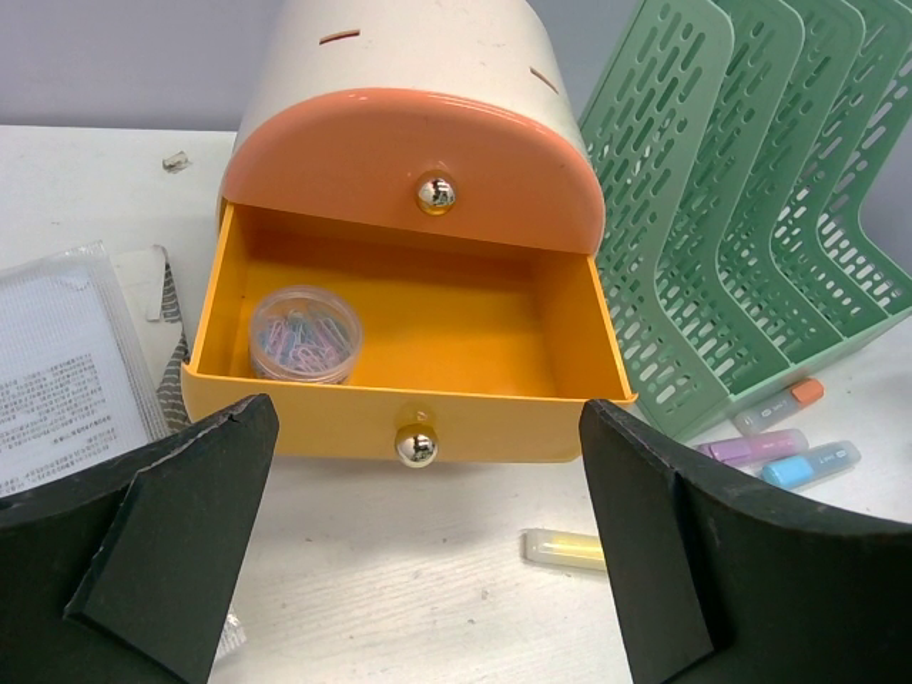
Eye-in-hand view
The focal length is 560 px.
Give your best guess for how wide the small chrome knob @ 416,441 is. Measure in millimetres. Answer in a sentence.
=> The true width of the small chrome knob @ 416,441 is 21 mm.
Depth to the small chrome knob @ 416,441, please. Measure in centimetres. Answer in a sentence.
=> The small chrome knob @ 416,441 is at a depth of 28.3 cm.
